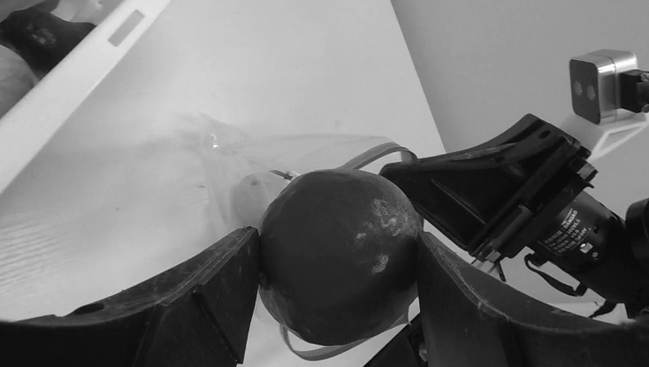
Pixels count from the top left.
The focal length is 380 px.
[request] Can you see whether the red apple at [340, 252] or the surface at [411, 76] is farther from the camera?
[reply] surface at [411, 76]
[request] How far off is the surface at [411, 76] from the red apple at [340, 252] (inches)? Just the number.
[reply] 31.0
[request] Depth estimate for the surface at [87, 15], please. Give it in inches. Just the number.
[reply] 13.8
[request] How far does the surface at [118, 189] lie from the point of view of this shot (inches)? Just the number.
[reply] 15.2
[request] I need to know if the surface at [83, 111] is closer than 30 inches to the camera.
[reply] Yes.
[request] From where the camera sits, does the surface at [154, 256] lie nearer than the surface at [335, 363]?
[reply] Yes.
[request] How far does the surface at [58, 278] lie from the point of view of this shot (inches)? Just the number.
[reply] 13.2
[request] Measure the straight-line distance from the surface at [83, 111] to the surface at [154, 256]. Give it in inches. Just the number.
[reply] 6.1
